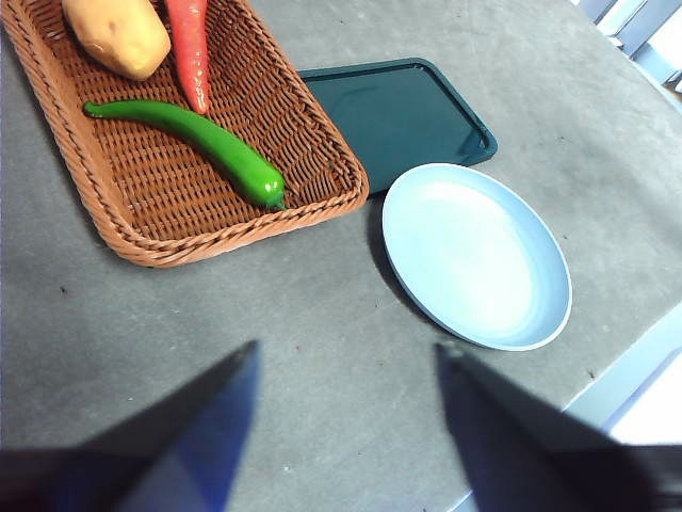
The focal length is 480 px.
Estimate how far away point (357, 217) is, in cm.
43.7
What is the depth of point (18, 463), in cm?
5.5
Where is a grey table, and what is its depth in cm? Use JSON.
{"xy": [320, 320], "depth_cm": 36.9}
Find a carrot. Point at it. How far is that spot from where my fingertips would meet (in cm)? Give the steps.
Where the fingertips would meet: pixel (348, 354), depth ≈ 13.3 cm
Carrot: pixel (189, 48), depth ≈ 40.5 cm
Ahead = object depth - fingertip depth = 40.5 - 13.3 = 27.2 cm
Right of the fingertips ≈ -13.3 cm
Down from the fingertips ≈ -20.0 cm
Straight-line distance = √(ahead² + right² + down²) = √(27.2² + (-13.3)² + (-20.0)²) = 36.3 cm
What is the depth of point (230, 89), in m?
0.437
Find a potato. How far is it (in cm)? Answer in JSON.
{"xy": [117, 34], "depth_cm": 36.5}
